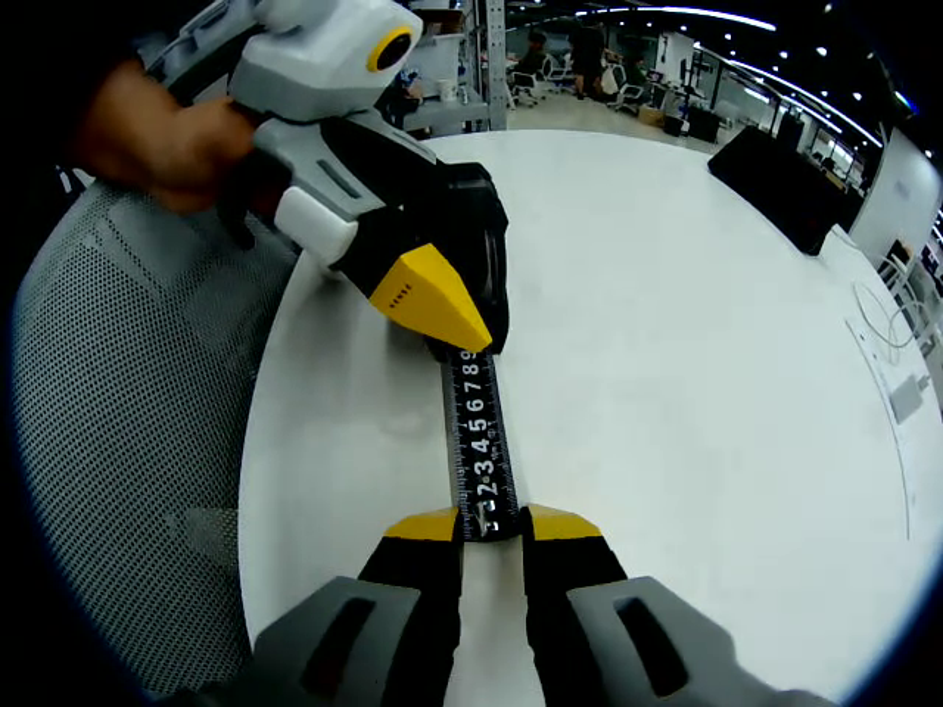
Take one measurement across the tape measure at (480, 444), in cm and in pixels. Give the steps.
Physical size ≈ 2.4 cm
Edge pixels: (450, 449), (506, 440)
Size in pixels = √((506 − 450)² + (449 − 440)²) = 57 px
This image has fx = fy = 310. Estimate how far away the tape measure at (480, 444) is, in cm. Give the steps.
Depth = focal length × physical size / size in pixels = 310 × 2.4 / 57 = 13.1 cm
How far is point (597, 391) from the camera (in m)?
0.154
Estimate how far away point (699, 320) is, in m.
0.177
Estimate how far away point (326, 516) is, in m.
0.124
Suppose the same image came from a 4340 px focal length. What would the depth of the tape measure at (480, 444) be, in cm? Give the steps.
Depth = focal length × physical size / size in pixels = 4340 × 2.4 / 57 = 182.7 cm
